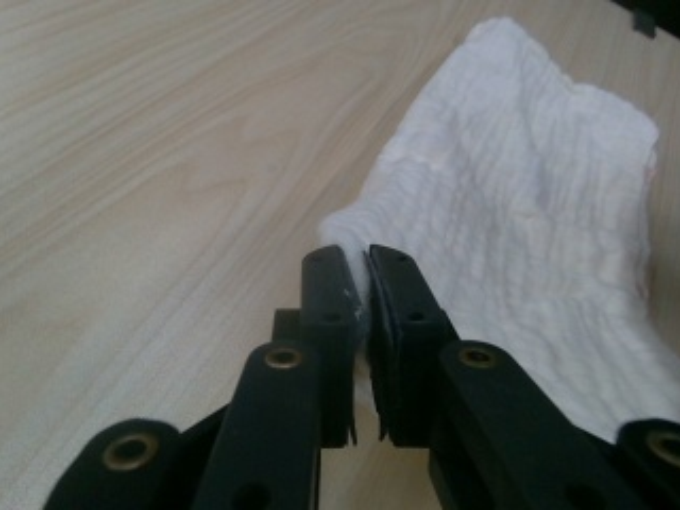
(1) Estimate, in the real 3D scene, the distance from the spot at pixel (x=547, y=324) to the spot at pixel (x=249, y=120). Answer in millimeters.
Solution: 152 mm
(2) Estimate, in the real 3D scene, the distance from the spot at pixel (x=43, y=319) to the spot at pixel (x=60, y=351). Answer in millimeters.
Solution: 12 mm
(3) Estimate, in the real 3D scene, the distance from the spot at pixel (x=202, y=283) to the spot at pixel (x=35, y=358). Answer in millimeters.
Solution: 54 mm
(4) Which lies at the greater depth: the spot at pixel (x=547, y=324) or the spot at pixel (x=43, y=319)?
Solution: the spot at pixel (x=547, y=324)
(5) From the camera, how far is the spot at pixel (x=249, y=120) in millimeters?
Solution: 205 mm
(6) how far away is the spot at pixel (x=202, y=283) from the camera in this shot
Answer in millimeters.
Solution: 155 mm
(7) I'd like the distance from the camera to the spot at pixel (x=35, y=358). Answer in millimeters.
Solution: 125 mm
